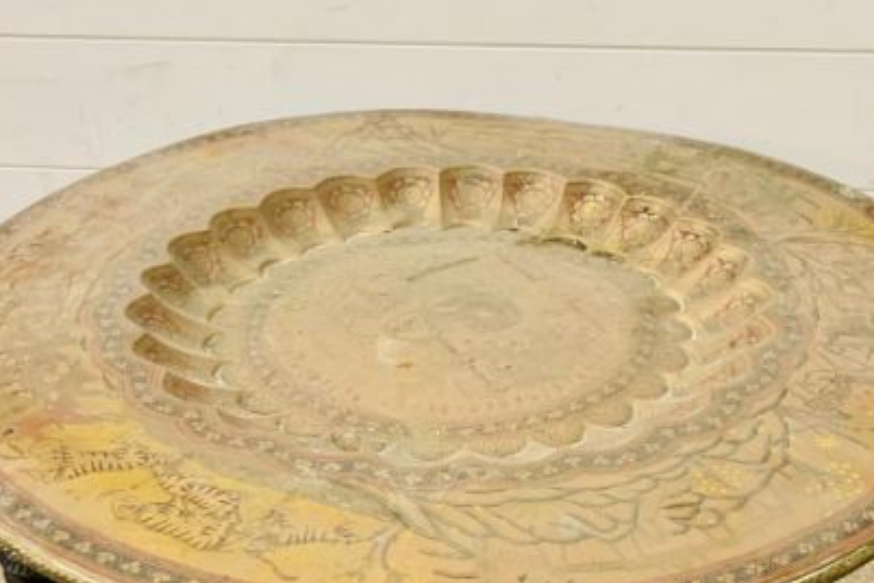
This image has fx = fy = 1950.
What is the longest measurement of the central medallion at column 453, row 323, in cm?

38.5 cm.

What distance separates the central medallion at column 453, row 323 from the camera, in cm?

114.0 cm.

